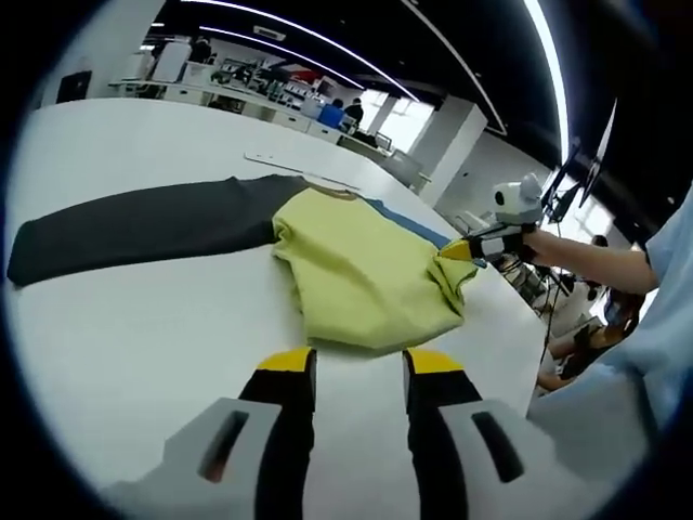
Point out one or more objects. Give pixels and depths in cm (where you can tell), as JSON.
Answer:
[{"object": "shirt", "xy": [357, 271], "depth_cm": 20.5}, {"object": "white table", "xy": [130, 336]}]

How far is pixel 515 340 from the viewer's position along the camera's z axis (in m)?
0.321

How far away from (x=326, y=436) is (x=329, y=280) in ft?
0.397

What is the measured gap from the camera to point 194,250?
0.154 m

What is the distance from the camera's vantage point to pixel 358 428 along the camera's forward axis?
0.112 m

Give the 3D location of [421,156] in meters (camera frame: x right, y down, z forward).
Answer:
(1.282, -1.952, 4.161)

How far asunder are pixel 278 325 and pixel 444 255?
24.8 centimetres

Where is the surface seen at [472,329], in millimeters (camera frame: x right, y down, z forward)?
(160, 105, 276)

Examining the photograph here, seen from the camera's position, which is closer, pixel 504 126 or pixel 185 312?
pixel 185 312

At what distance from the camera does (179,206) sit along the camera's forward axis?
0.584 ft

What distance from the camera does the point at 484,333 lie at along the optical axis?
287mm

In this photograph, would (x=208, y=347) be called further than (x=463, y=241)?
No

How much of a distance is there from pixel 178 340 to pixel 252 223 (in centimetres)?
14.2

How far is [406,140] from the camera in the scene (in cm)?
510.3

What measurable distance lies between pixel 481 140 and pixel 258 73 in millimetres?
5617

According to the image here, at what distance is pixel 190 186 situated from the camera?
0.211 m

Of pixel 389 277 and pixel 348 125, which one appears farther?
pixel 348 125

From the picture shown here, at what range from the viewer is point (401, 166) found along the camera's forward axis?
9.188ft
